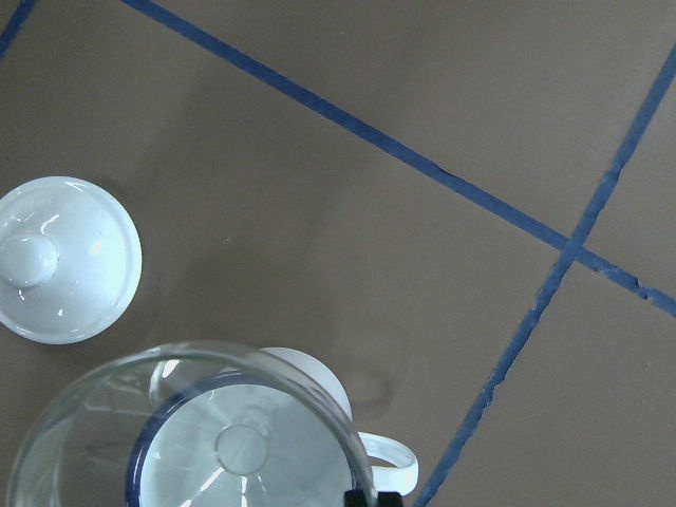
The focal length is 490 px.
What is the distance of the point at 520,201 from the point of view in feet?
1.053

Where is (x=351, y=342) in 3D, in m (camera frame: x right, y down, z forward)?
(0.009, 0.057, 0.323)

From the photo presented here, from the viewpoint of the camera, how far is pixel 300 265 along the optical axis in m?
0.324

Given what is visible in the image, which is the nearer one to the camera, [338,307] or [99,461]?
[99,461]

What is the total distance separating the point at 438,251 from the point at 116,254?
0.685ft

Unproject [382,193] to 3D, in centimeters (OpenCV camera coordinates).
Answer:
(3.0, -4.1, 32.3)

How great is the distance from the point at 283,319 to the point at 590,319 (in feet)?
0.659

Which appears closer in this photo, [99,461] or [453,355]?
[99,461]

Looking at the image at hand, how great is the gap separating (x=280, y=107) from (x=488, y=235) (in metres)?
0.161

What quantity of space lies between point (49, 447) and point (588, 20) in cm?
39.3

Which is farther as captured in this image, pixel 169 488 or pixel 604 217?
pixel 604 217

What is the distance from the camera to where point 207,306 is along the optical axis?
0.326 meters

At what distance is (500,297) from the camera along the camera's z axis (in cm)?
32.1

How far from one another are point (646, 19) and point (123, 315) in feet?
1.311

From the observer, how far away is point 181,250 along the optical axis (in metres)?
0.327

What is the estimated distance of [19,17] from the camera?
13.08 inches

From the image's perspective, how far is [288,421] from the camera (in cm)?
21.7

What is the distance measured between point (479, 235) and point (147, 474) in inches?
9.20

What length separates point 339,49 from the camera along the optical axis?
0.326m

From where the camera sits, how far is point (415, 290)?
0.322 meters

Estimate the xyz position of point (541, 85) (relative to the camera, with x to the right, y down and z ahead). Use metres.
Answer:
(0.134, -0.112, 0.322)
